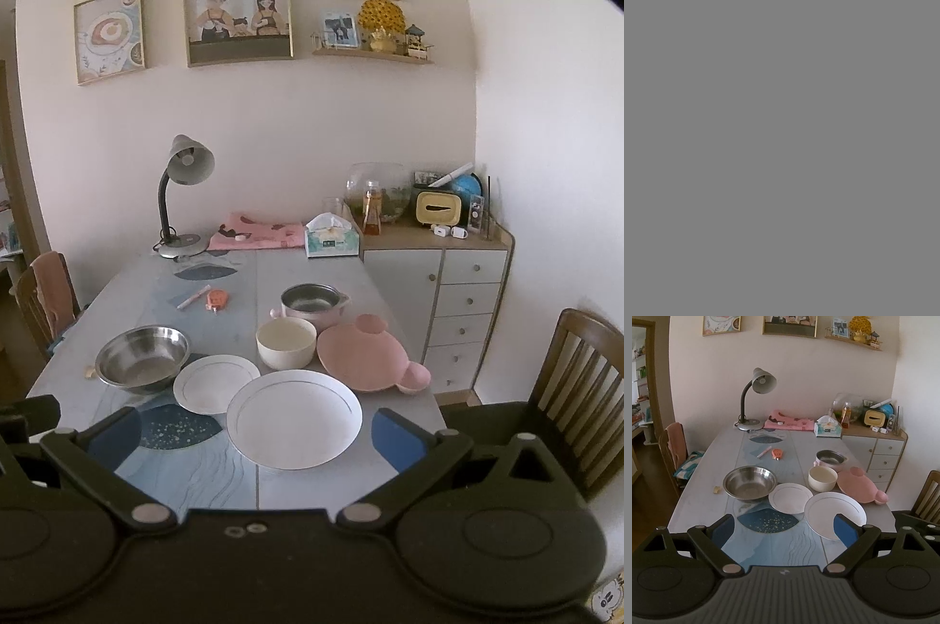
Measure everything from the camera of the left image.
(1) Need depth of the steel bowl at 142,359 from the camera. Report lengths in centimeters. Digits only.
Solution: 72.1
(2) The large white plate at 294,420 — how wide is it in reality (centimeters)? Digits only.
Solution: 21.0
